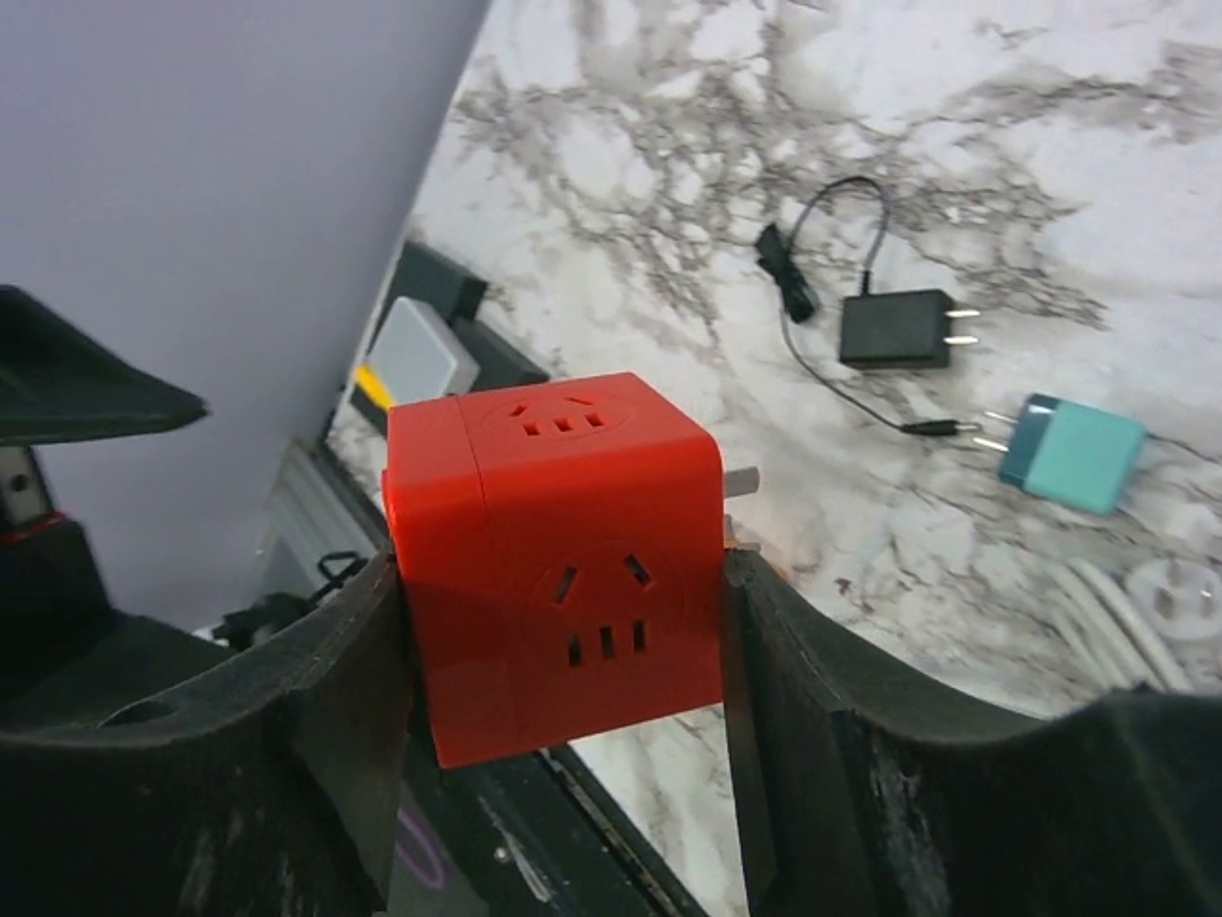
the red cube near [556, 518] width (real) = 55 mm
the red cube near [556, 518] distance to camera = 126 mm
